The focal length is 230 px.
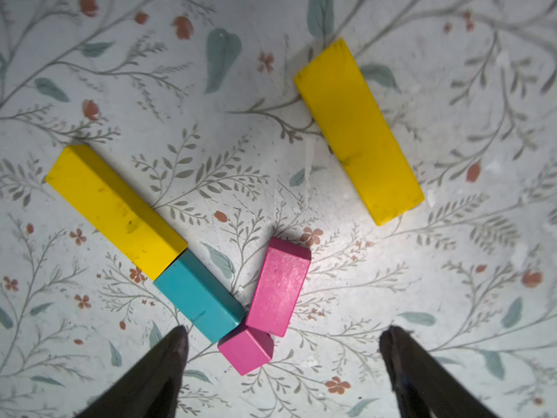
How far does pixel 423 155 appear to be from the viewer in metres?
0.131

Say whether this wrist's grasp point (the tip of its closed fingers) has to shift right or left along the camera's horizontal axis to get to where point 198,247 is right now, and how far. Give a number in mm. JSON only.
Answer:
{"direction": "left", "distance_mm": 62}

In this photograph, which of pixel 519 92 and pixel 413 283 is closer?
pixel 519 92

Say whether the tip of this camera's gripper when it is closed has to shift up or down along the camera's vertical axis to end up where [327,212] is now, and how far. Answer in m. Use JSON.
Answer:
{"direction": "up", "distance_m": 0.047}

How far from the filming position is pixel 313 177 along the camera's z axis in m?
0.144

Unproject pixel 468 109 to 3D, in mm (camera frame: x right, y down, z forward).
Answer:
(104, -51, 121)

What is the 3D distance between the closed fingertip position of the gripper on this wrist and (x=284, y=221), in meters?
0.073

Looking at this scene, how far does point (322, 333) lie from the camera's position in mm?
176

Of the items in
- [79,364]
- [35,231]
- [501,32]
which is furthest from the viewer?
[79,364]

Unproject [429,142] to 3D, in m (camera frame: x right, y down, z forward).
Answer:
(0.087, -0.036, 0.129)

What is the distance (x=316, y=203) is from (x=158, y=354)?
10.5cm

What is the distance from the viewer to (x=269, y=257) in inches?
5.82

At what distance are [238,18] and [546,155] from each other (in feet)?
0.604

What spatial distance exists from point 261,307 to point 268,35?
152 millimetres

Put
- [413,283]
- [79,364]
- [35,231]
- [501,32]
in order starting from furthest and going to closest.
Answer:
[79,364] > [35,231] > [413,283] > [501,32]

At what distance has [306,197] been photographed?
148 mm

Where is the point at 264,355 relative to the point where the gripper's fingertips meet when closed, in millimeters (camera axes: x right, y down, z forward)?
(-16, 49, 75)

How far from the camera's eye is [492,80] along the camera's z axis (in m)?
0.116

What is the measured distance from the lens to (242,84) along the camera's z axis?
0.135 metres

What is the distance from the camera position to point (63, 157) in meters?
0.148

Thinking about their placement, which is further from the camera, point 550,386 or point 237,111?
point 550,386

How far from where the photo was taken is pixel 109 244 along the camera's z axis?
0.180 meters

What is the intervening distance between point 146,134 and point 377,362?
0.221m

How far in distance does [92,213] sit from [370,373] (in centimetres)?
22.4

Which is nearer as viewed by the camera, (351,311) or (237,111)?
(237,111)

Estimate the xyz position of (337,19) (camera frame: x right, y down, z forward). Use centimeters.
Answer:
(3.1, -9.2, 11.9)

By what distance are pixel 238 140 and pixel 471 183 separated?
0.141m
